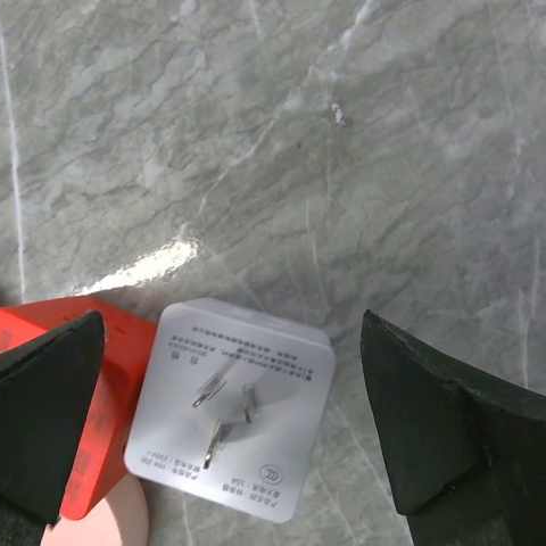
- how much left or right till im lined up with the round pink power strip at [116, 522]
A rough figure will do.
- 5 cm left.
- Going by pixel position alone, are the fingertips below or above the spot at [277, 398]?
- Above.
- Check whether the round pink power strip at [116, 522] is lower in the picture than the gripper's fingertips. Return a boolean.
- True.
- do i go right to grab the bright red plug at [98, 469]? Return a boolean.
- False
